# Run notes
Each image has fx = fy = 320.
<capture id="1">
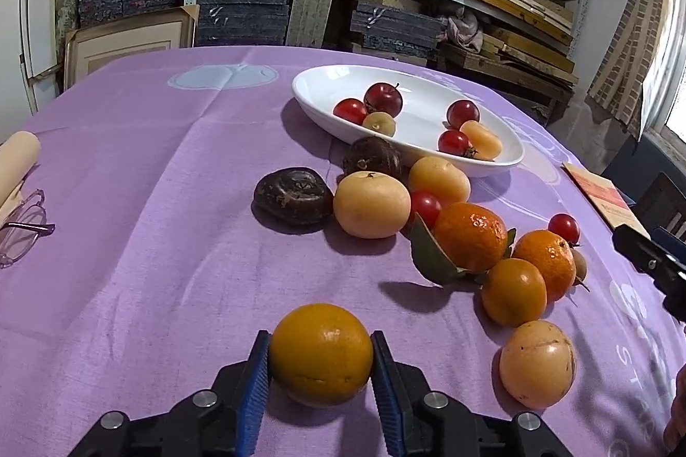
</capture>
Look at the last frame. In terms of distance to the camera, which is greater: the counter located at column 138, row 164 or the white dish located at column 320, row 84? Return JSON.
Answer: {"value": "white dish"}
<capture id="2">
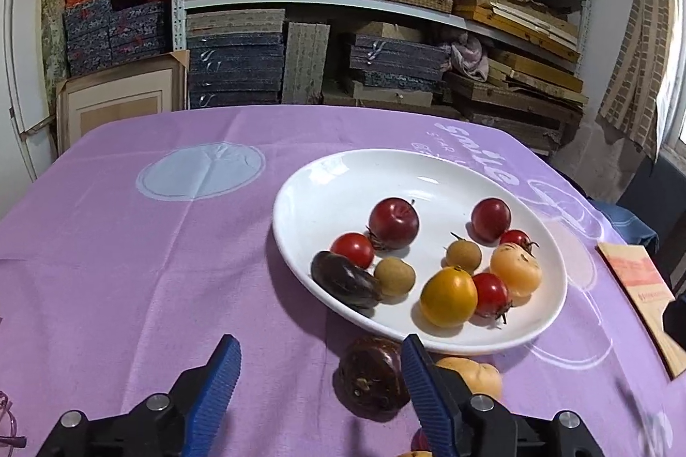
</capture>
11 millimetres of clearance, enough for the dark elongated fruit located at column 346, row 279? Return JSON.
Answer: {"value": false}
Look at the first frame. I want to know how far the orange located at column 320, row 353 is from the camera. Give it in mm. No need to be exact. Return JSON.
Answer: {"value_mm": 97}
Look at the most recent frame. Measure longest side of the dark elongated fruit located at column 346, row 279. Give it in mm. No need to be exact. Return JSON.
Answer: {"value_mm": 47}
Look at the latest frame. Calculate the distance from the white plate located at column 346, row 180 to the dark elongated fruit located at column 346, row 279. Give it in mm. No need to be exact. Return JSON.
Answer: {"value_mm": 161}
